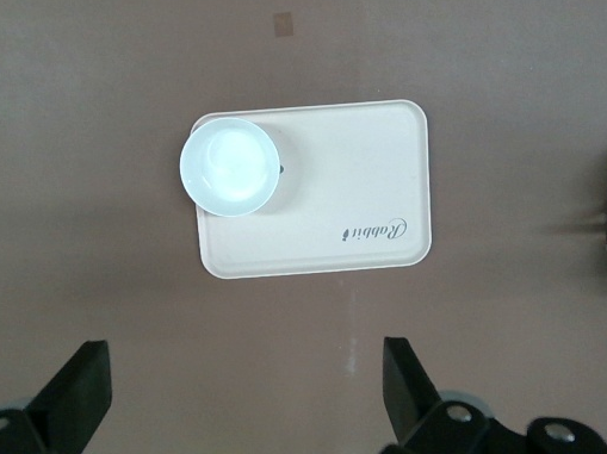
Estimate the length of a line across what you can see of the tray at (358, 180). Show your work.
Physical span: about 21.8 cm
Edges: (307, 107), (318, 270)
Apparent span = sqrt((318 - 307)^2 + (270 - 107)^2) = 163 px
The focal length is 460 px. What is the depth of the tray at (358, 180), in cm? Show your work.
Distance from the camera = focal length * physical span / apparent span = 460 * 21.8 / 163 = 61.5 cm
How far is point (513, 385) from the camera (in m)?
0.644
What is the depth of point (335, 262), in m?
0.622
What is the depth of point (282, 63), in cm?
59.4
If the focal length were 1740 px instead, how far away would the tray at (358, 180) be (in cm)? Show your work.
Distance from the camera = focal length * physical span / apparent span = 1740 * 21.8 / 163 = 232.7 cm
